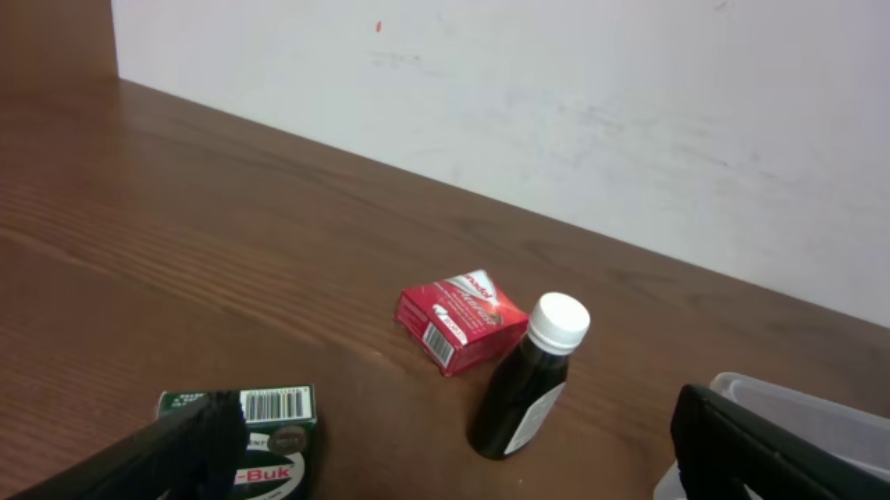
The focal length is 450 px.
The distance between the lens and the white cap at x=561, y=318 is 24.3 cm.
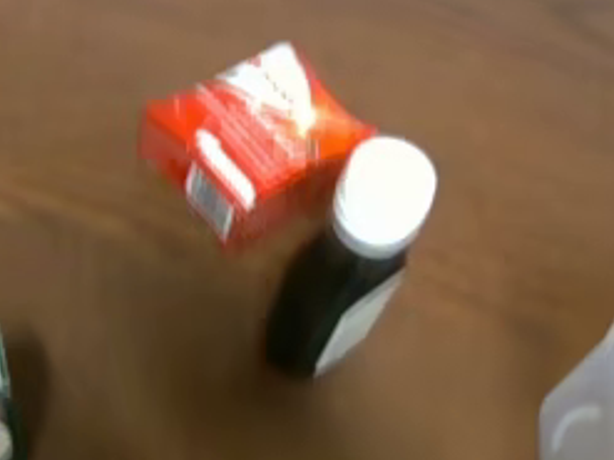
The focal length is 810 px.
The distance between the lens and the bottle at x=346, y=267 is 28.0 cm.
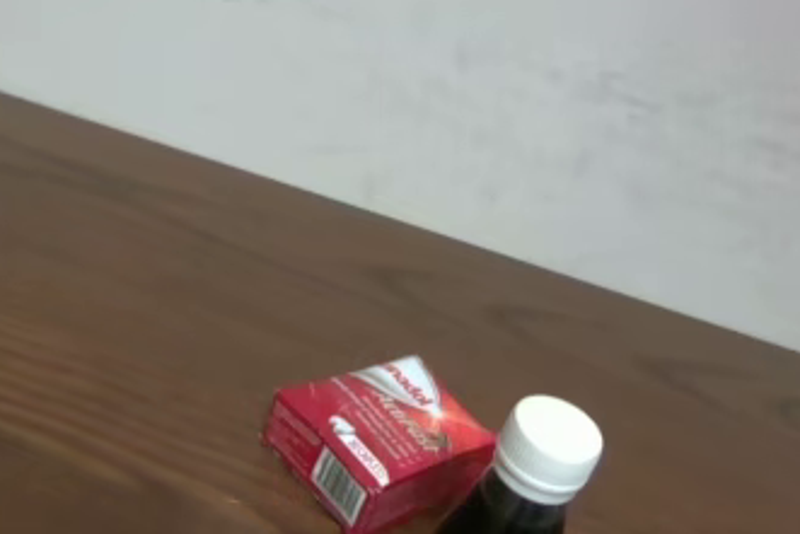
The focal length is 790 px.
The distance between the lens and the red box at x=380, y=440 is 33.4 cm.
